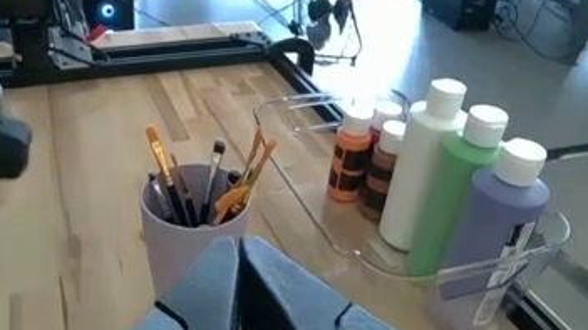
pixel column 523, row 104 vs pixel column 2, row 86 closest - Pixel column 2, row 86
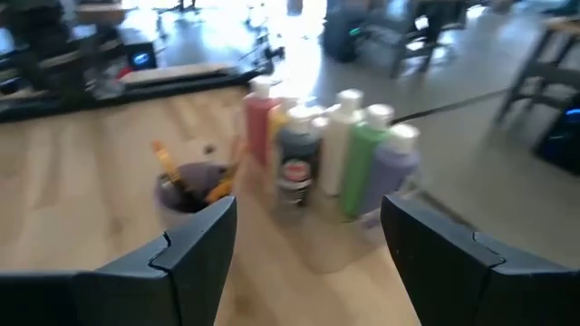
the cup at pixel column 196, row 185 vs pixel column 33, row 42 closest - The cup at pixel column 196, row 185
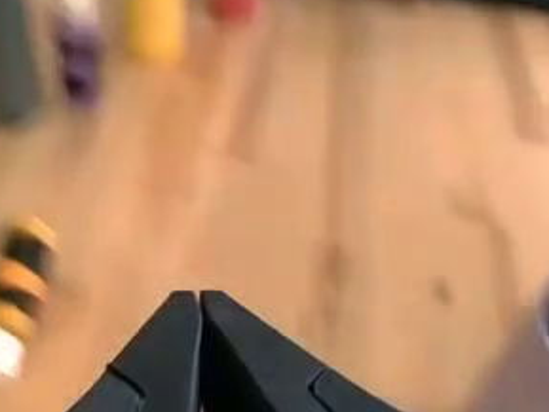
pixel column 348, row 122 vs pixel column 377, row 337 closest - Pixel column 377, row 337
